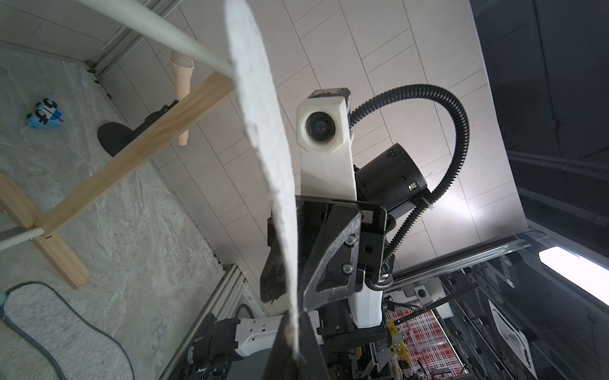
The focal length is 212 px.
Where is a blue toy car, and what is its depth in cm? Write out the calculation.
Position in the image: (47, 113)
Edges: (43, 99), (45, 126)
Apparent size = √((45 − 43)² + (126 − 99)²) = 27 px
Real size ≈ 5.7 cm
Depth = focal length × real size ÷ apparent size = 212 × 5.7 ÷ 27 = 44.8 cm
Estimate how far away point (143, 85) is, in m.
0.65
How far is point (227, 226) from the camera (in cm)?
77.2
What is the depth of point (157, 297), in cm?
51.2
